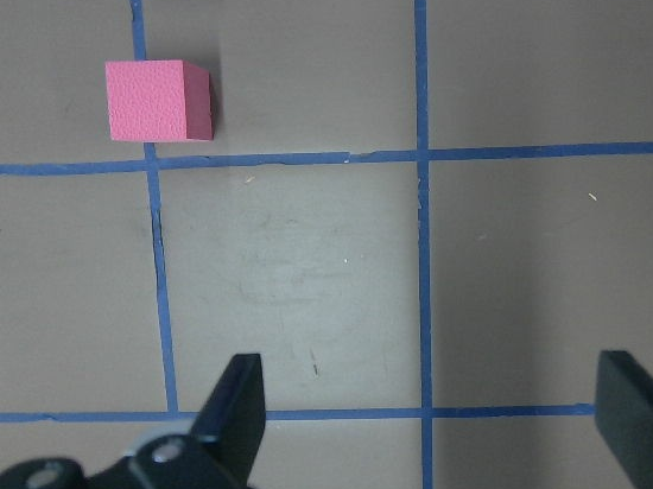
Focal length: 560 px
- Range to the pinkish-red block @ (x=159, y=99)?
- 42.4 cm, roughly.
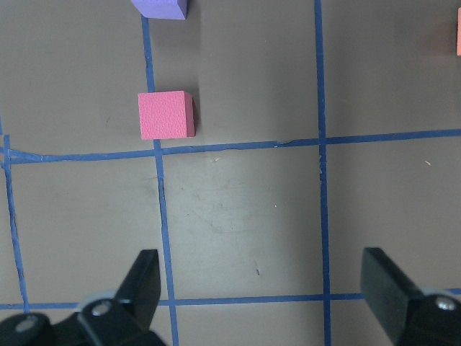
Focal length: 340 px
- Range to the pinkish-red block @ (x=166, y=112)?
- 43.1 cm, roughly.
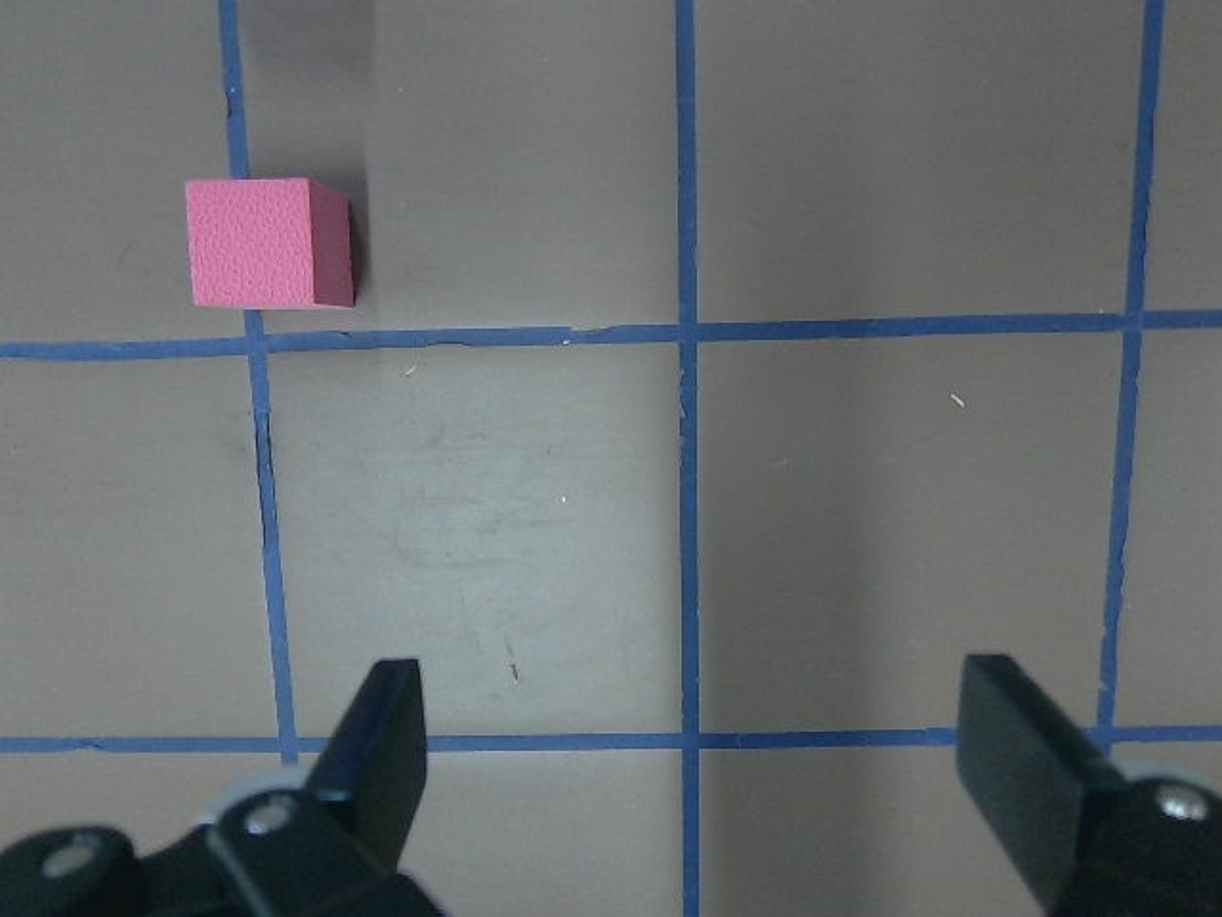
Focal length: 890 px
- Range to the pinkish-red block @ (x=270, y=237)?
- 43.0 cm, roughly.
